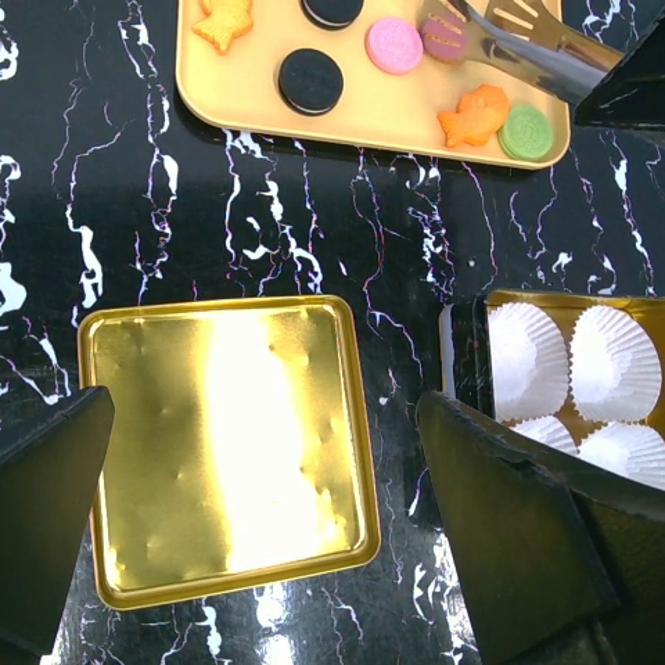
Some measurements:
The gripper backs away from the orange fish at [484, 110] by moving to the left.
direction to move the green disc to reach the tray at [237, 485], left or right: left
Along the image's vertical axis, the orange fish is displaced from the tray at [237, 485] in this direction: up.
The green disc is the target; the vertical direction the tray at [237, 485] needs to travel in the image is up.
